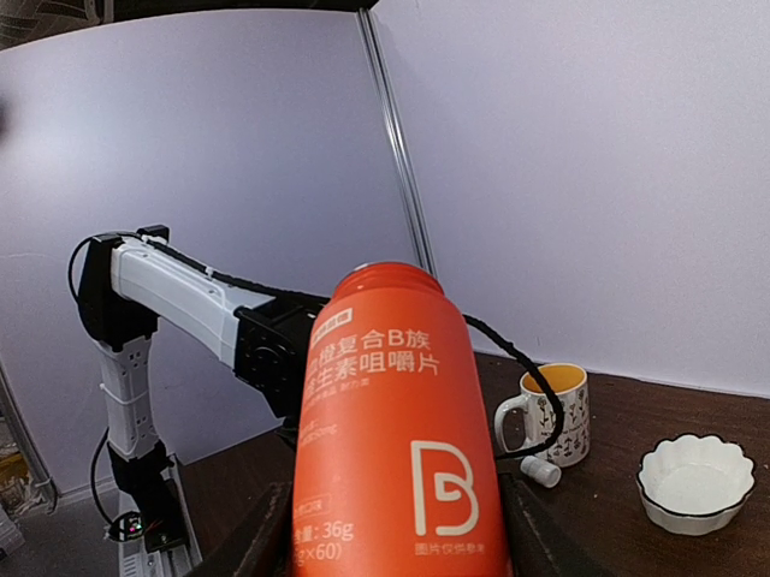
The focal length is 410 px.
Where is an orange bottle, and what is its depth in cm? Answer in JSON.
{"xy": [397, 498], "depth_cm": 7.1}
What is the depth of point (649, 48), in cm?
46.4
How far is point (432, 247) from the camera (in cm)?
104.2
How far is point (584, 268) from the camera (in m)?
0.693
